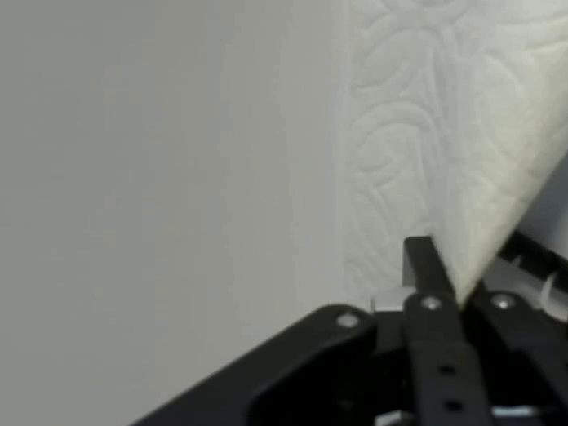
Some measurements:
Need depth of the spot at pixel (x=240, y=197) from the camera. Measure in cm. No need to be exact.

21 cm

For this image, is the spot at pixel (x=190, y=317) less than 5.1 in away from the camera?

nope

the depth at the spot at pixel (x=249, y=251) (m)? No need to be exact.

0.21 m

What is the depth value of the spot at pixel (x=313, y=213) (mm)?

207 mm

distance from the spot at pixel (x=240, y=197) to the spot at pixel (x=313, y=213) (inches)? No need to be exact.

1 in

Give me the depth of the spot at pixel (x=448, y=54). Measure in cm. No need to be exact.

15 cm

